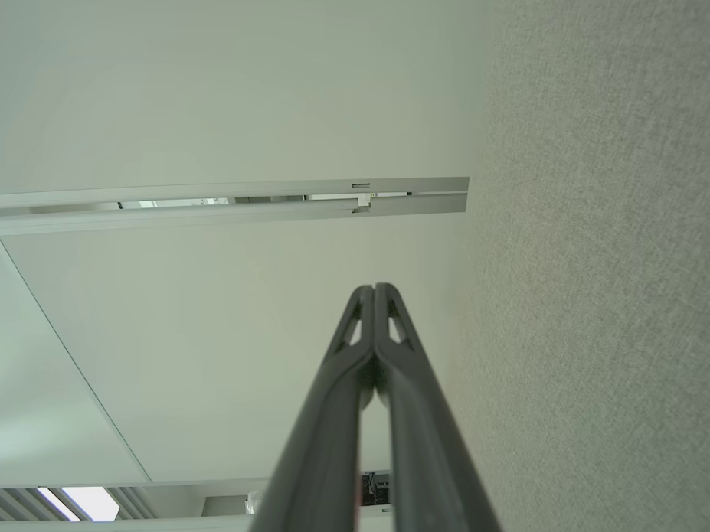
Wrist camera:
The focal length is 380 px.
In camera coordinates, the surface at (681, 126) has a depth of 144 mm.
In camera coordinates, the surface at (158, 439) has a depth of 1153 mm.
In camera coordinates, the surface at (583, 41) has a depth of 201 mm.
